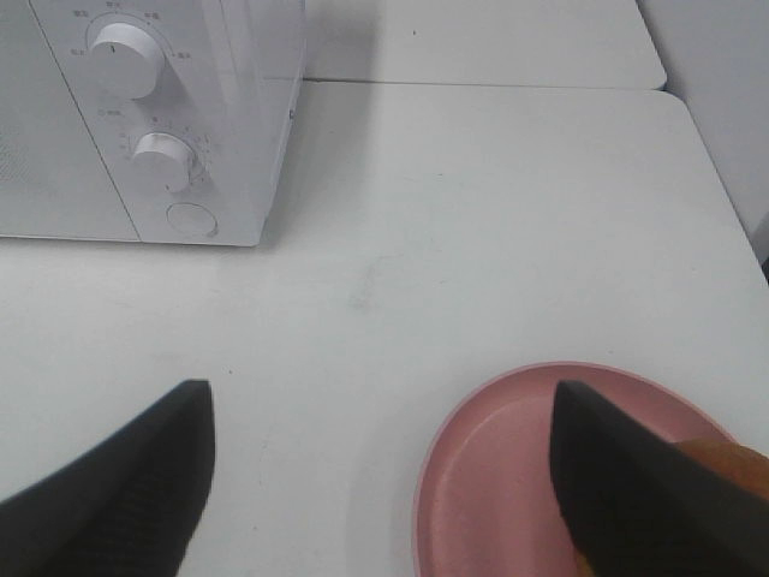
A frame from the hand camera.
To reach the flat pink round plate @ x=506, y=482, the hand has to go right.
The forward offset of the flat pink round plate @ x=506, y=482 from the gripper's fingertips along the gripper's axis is 19.1 cm.
